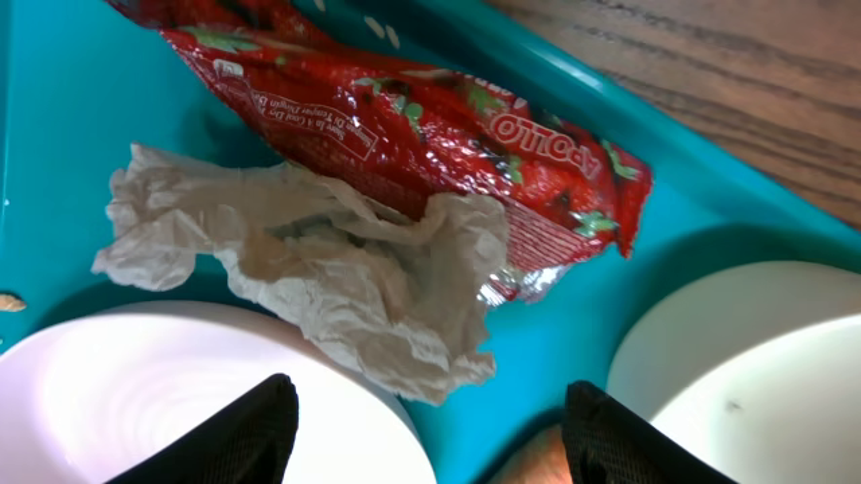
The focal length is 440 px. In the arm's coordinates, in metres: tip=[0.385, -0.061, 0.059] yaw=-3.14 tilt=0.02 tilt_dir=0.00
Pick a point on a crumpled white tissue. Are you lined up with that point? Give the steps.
Crumpled white tissue: at (338, 262)
Spot straight below the gripper: (430, 353)
Error right in the image ≈ -0.022 m
Error up in the image ≈ 0.022 m
Image right, in the arm's axes = (cos(yaw), sin(yaw)) = (cos(-3.14), sin(-3.14)) = (-1.000, -0.002)
Image up, in the arm's axes = (-sin(yaw), cos(yaw)) = (0.002, -1.000)
Move = error right × image right + error up × image up = -0.022 × (-1.000, -0.002) + 0.022 × (0.002, -1.000) = (0.022, -0.022) m
Target = tip + move = (0.385, -0.061) + (0.022, -0.022) = (0.407, -0.083) m
Length of the move = √(0.022² + (-0.022)²) = 0.031 m
Lined up (within 0.02 m)? 0.031 ≥ 0.02, so no
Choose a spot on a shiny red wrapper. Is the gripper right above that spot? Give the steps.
Shiny red wrapper: at (405, 123)
Spot straight below the gripper: (430, 353)
Error right in the image ≈ -0.006 m
Error up in the image ≈ 0.053 m
Image right, in the arm's axes = (cos(yaw), sin(yaw)) = (cos(-3.14), sin(-3.14)) = (-1.000, -0.002)
Image up, in the arm's axes = (-sin(yaw), cos(yaw)) = (0.002, -1.000)
Move = error right × image right + error up × image up = -0.006 × (-1.000, -0.002) + 0.053 × (0.002, -1.000) = (0.006, -0.053) m
Target = tip + move = (0.385, -0.061) + (0.006, -0.053) = (0.391, -0.114) m
Length of the move = √(0.006² + (-0.053)²) = 0.053 m
Lined up (within 0.02 m)? 0.053 ≥ 0.02, so no
